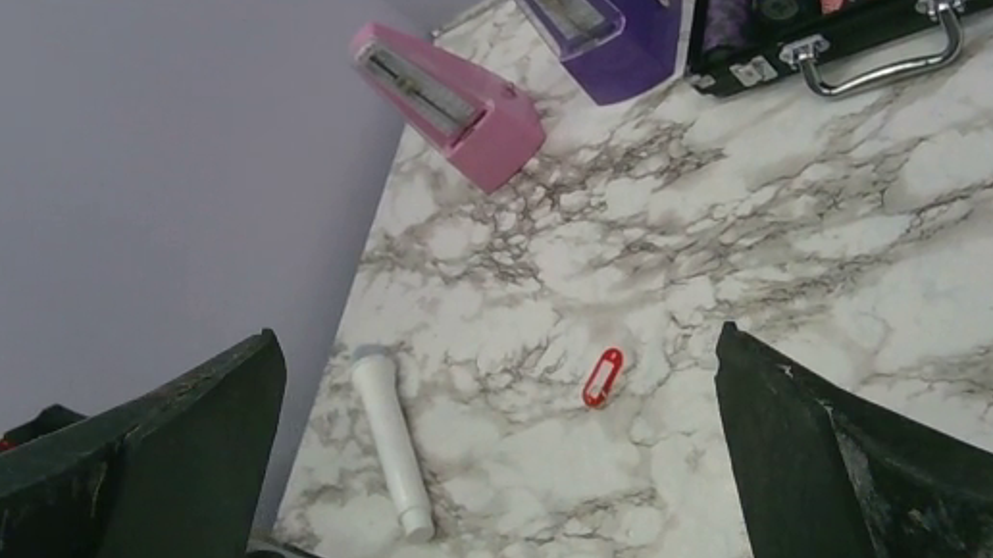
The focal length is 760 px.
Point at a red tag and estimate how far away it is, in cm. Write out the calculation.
Position in the image: (611, 360)
Opposite edges: (589, 407), (616, 348)
Span in the image = sqrt((616 - 589)^2 + (407 - 348)^2) = 65 px
Physical span: about 5.1 cm
Depth = focal length * physical span / span in the image = 760 * 5.1 / 65 = 59.6 cm
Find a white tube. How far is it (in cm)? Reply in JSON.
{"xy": [372, 360], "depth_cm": 78.7}
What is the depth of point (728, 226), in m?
0.564
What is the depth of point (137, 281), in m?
0.846
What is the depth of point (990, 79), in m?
0.460
